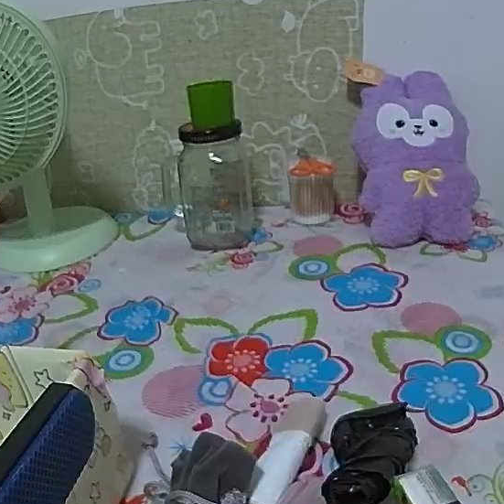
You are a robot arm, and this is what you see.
> If I pad the canvas so the purple plush rabbit ends up centred, which side needs the extra padding, left or right?
right
> If this photo were mirrored left to right, would the purple plush rabbit end up on the left half?
yes
